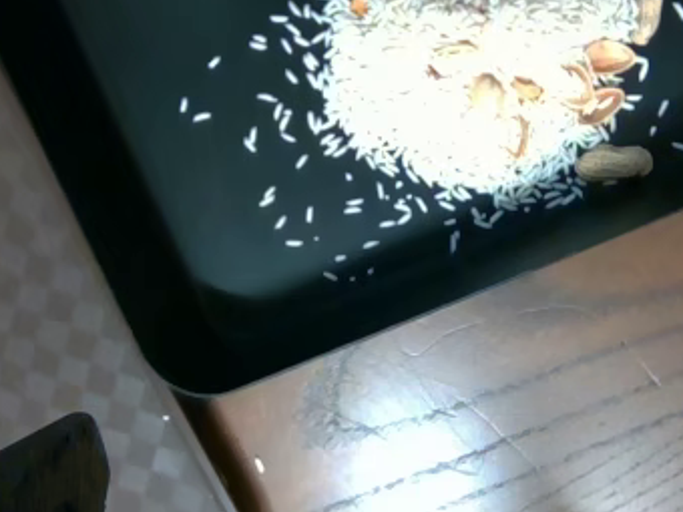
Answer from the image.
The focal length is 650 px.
camera range to the spot at (31, 480) (inches):
3
camera depth of the spot at (376, 223) (inches):
10
farther item, the spot at (185, 276) vs the spot at (627, 89):
spot at (185, 276)
the spot at (306, 91) z distance from camera (inches):
10
camera range to the spot at (372, 39) (inches):
10
direct distance the spot at (627, 89)–the spot at (306, 91) (inches):
5
distance the spot at (372, 39) to the spot at (376, 223) (inches):
3
the spot at (25, 217) z distance from camera (inches):
11
